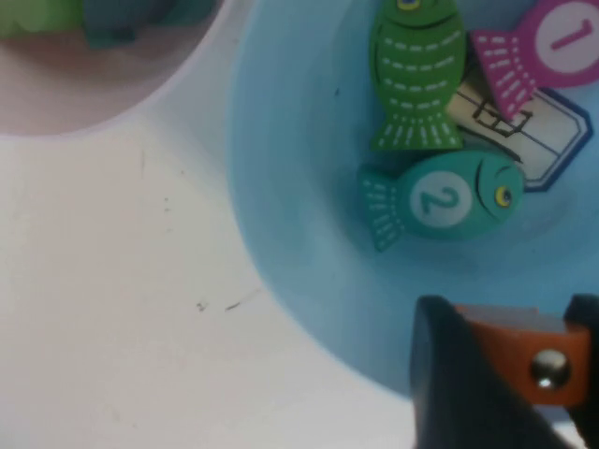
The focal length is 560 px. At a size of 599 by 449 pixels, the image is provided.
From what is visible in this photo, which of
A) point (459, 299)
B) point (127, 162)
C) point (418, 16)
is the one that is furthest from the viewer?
point (127, 162)

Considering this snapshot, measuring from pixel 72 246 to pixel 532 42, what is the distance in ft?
0.514

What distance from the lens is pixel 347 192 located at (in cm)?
15.9

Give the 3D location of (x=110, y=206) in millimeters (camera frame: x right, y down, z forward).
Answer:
(-61, -8, 190)

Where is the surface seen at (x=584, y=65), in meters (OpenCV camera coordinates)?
(0.069, -0.039, 0.134)

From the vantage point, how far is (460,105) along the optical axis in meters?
0.149

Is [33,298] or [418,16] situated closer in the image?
[418,16]

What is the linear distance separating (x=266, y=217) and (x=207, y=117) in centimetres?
5.3

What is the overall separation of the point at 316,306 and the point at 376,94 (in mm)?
57

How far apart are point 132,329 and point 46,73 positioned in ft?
0.308

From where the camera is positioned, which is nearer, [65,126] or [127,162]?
[65,126]

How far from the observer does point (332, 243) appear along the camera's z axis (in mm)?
151

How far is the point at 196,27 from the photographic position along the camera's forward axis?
15.0 cm

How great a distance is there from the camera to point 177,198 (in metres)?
0.184

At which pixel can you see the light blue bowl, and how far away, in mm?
[299, 179], 148 mm

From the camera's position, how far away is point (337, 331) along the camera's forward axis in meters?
0.137

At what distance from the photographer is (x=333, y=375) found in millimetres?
191

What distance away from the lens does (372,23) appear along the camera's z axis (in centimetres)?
14.3
